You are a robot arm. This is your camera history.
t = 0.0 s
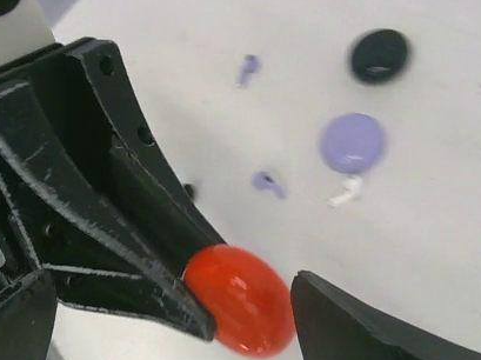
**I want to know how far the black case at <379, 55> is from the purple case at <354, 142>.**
0.081 m

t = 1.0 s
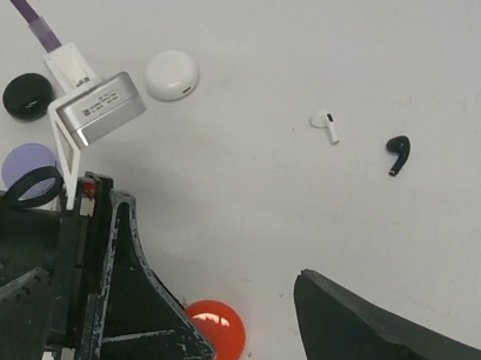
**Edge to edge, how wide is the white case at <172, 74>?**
0.049 m

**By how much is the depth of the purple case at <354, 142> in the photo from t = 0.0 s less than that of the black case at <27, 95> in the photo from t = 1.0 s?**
0.068 m

